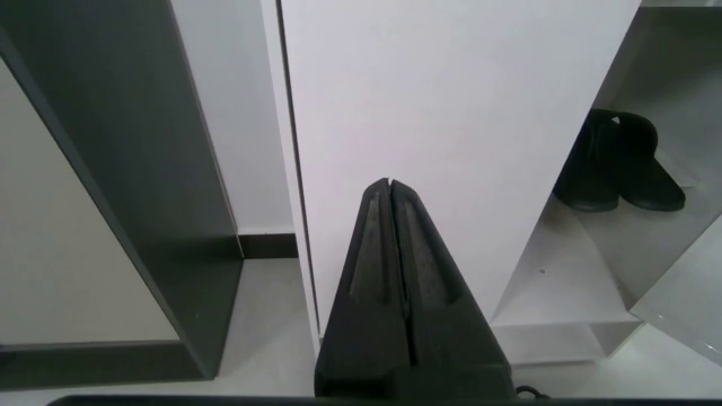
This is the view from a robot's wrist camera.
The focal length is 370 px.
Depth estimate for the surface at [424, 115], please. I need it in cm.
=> Approx. 28 cm.
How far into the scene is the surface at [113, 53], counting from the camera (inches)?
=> Approx. 13 in.
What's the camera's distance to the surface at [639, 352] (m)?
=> Approx. 0.61 m.
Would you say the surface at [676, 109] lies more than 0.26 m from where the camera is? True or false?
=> True.
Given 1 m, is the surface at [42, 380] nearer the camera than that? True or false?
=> True.
